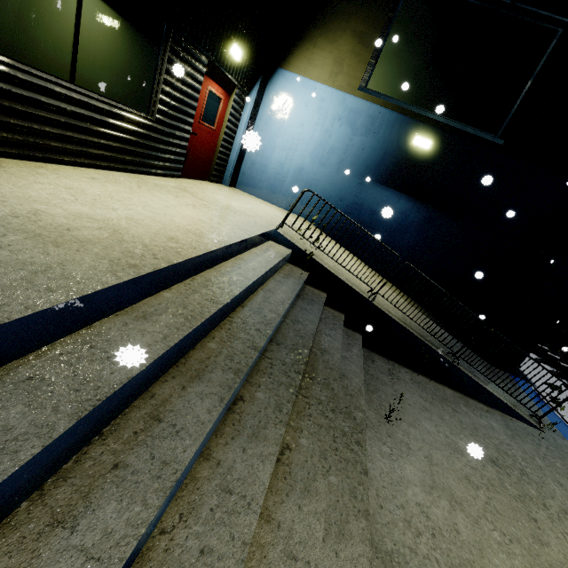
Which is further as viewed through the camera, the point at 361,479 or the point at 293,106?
the point at 293,106

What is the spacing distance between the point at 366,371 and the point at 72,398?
4601 mm

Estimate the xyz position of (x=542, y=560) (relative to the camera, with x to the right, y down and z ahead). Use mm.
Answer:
(2749, 2937, 3018)

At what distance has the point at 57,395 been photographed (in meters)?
1.38

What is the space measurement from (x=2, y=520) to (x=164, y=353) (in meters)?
0.97

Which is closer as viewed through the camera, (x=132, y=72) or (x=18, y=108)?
(x=18, y=108)

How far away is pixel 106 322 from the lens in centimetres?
194

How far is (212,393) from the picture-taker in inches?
82.1

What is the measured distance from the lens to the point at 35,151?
362 centimetres

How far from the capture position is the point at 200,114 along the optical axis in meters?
6.50

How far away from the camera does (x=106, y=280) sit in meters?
1.92

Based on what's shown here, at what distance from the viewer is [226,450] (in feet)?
6.60

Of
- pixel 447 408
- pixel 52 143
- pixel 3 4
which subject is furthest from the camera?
pixel 447 408

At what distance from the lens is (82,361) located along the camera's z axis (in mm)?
1599

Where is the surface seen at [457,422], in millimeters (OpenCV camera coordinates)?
(2885, 2310, 4723)

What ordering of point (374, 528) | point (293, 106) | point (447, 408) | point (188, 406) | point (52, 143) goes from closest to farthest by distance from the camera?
point (188, 406) → point (374, 528) → point (52, 143) → point (447, 408) → point (293, 106)

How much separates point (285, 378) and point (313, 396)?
53 centimetres

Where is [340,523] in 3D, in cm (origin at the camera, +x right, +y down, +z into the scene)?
(46, 197, 234)

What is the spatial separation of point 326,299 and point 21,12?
564 cm

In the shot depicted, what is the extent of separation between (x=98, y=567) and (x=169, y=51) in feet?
21.1

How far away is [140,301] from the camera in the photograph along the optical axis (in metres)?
2.30

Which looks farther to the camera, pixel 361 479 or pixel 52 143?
pixel 52 143

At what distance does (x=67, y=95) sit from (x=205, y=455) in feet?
15.2
